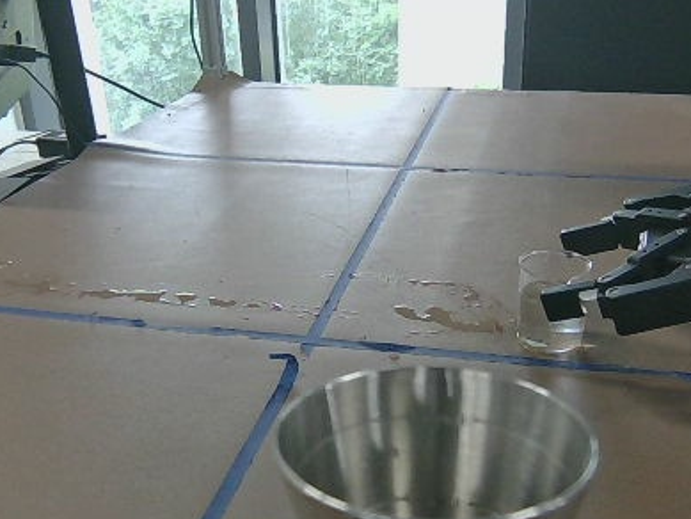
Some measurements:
Input: How far from the camera would you say the spot at 50,210 is?
1: 21.1 inches 2: 33.4 inches
Output: 2
Input: How far is the spot at 313,135 from me, looking through this camera?
1: 42.4 inches 2: 60.3 inches 3: 85.7 inches
Output: 1
Input: From where the camera stands, is the spot at 16,326 or the spot at 249,397 closer?
1: the spot at 16,326 2: the spot at 249,397
Output: 2
Input: depth of the spot at 269,411
1: 6.8 inches 2: 20.3 inches 3: 11.8 inches 4: 4.0 inches
Output: 2
Input: Of the spot at 562,105 and the spot at 91,221, which is a longer way from the camera?
1: the spot at 562,105 2: the spot at 91,221
Output: 1
